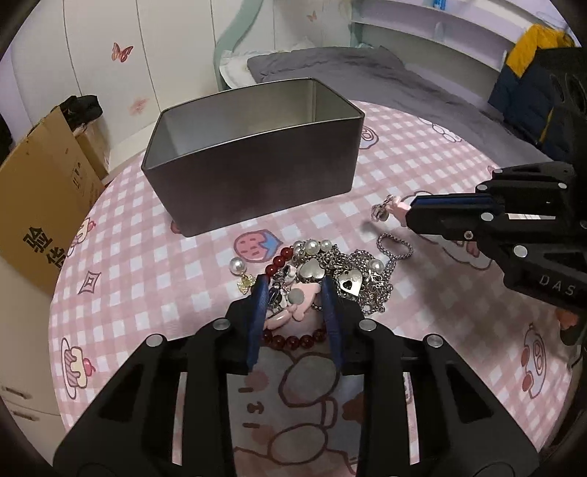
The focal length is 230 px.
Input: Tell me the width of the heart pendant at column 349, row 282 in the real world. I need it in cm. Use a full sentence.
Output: Edge to edge, the heart pendant at column 349, row 282 spans 1.4cm.
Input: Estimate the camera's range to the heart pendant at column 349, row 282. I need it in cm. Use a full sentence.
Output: The heart pendant at column 349, row 282 lies at roughly 12.4cm from the camera.
